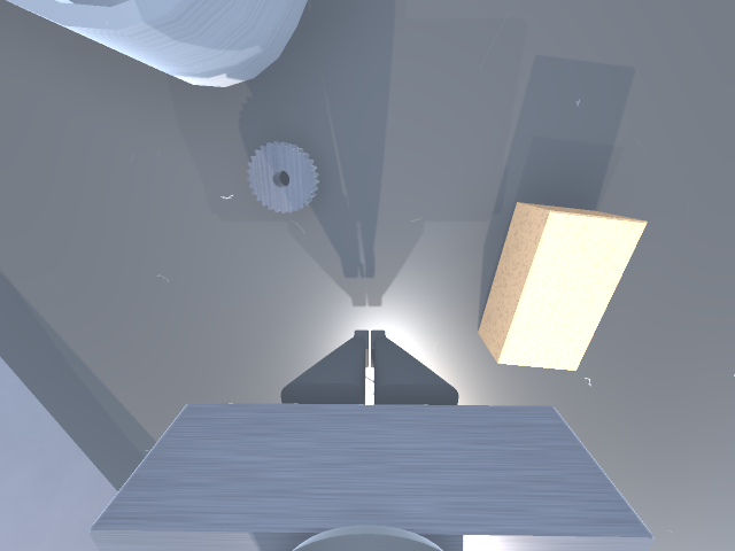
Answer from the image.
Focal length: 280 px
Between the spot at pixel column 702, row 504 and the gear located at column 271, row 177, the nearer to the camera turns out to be the gear located at column 271, row 177.
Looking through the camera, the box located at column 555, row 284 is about 132 millimetres away.
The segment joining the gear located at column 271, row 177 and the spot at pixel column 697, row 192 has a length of 219 millimetres.
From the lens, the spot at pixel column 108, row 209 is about 151 millimetres away.
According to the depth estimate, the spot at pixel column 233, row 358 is 187 millimetres from the camera.
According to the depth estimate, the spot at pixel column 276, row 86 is 130 millimetres from the camera.
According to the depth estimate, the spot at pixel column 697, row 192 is 146 millimetres from the camera.
